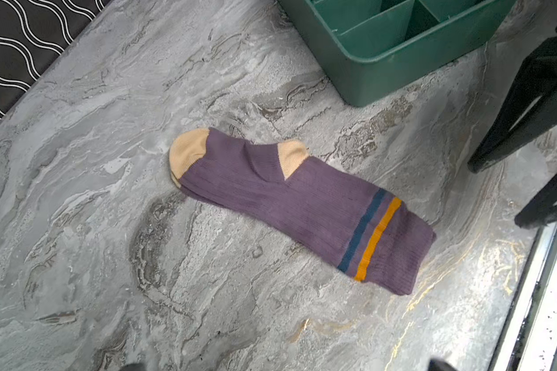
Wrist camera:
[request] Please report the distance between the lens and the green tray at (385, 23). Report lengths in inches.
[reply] 14.1 inches
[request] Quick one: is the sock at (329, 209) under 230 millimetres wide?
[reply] yes
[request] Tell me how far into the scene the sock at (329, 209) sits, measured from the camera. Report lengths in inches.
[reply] 13.4 inches
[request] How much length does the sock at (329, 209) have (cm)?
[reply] 32.8 centimetres
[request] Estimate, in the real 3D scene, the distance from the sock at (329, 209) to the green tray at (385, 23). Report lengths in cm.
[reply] 22.1 centimetres
